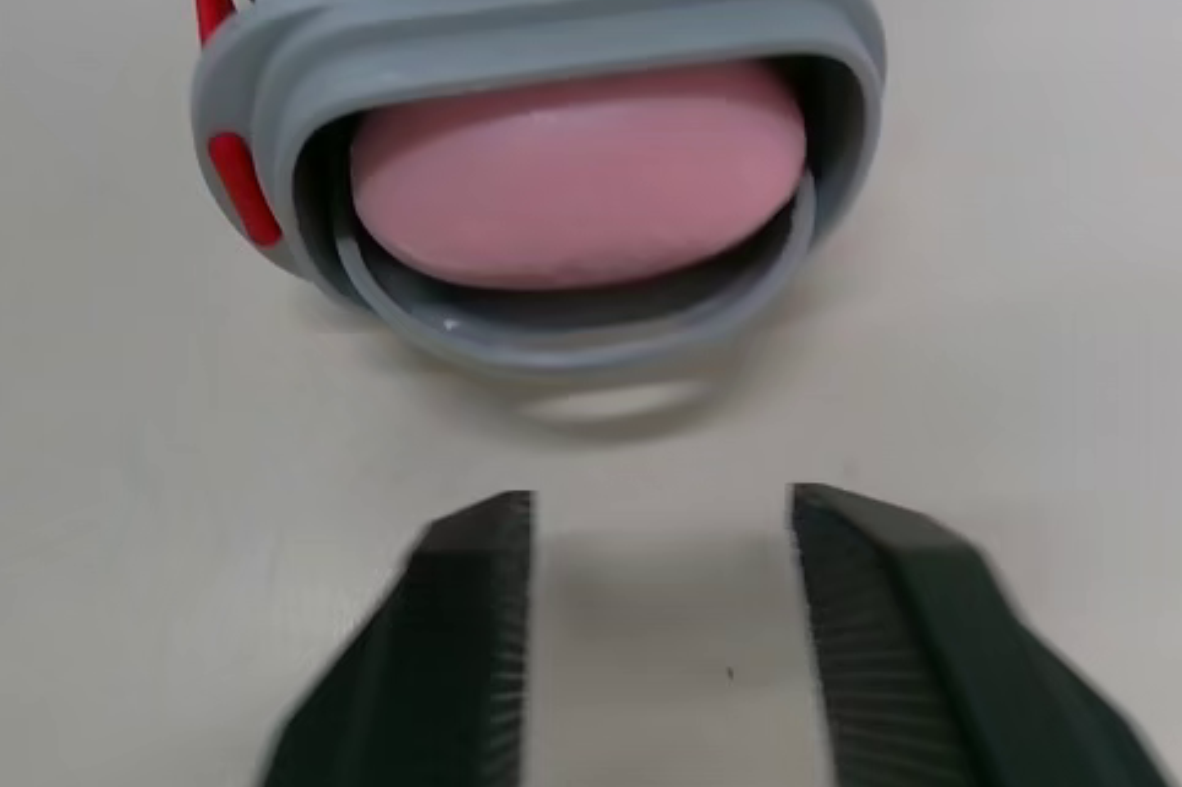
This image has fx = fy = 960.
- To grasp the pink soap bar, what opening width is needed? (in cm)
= 2.0
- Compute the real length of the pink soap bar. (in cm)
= 4.6
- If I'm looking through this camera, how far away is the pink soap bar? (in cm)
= 9.3
